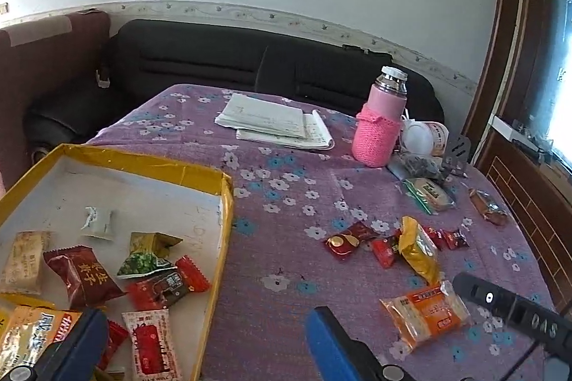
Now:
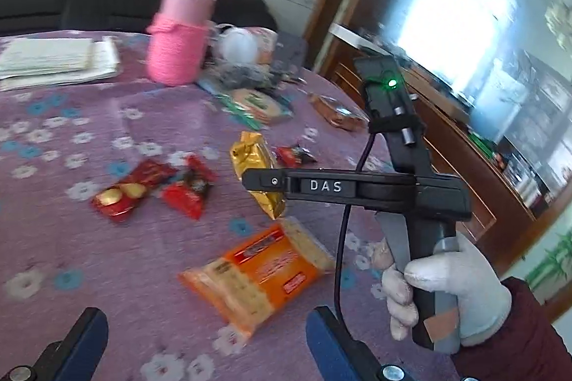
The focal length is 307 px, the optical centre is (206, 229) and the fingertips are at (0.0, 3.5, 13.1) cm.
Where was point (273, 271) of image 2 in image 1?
[433, 312]
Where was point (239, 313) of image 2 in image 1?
[410, 332]
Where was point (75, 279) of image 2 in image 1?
[311, 288]
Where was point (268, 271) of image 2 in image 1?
[430, 311]
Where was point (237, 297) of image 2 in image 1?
[411, 321]
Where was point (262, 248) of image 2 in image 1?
[428, 296]
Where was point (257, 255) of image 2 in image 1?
[425, 300]
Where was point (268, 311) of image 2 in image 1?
[427, 335]
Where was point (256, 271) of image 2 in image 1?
[423, 309]
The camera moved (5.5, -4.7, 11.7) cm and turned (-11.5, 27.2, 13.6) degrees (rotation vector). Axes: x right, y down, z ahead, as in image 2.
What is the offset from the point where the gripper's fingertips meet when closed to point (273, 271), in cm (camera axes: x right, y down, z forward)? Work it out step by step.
In image 1: (433, 312)
Lens distortion: too large to triangulate
Estimated depth ≈ 22.5 cm
Right of the camera ≈ 5.0 cm
Down from the camera ≈ 3.2 cm
Offset = (right, down, depth) - fingertips = (5.0, 3.2, 22.5) - (0.0, 3.5, 13.1) = (5.0, -0.3, 9.4) cm
Between the fingers? no
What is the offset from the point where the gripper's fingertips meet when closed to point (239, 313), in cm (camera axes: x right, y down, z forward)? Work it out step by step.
In image 1: (410, 332)
Lens distortion: too large to triangulate
Estimated depth ≈ 19.9 cm
Right of the camera ≈ 2.2 cm
Down from the camera ≈ 5.6 cm
Offset = (right, down, depth) - fingertips = (2.2, 5.6, 19.9) - (0.0, 3.5, 13.1) = (2.2, 2.1, 6.8) cm
Between the fingers? no
